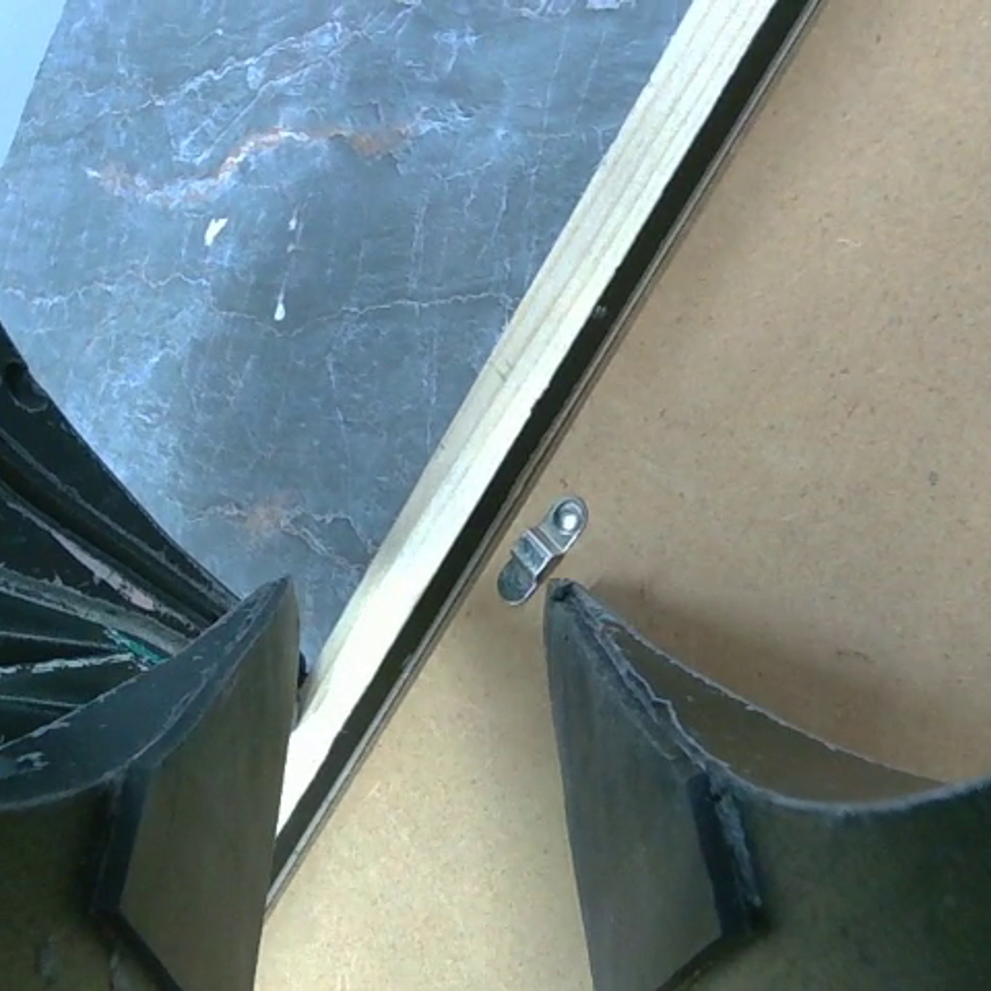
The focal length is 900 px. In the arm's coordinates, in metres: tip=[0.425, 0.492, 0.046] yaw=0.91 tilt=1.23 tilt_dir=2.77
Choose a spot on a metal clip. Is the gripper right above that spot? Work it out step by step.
Metal clip: pixel (546, 541)
Spot straight below the gripper: (503, 612)
Gap right in the picture: about 0.010 m
Gap up in the picture: about 0.013 m
Picture right, in the arm's axes = (cos(yaw), sin(yaw)) = (cos(0.91), sin(0.91)) = (0.614, 0.790)
Picture up, in the arm's axes = (-sin(yaw), cos(yaw)) = (-0.790, 0.614)
Move = gap right * picture right + gap up * picture up = 0.010 * (0.614, 0.790) + 0.013 * (-0.790, 0.614) = (-0.004, 0.016) m
Goal = tip + move = (0.425, 0.492) + (-0.004, 0.016) = (0.421, 0.508) m
Distance to move = sqrt((-0.004)^2 + 0.016^2) = 0.016 m
Lined up (within 0.02 m)? 0.016 < 0.02, so yes
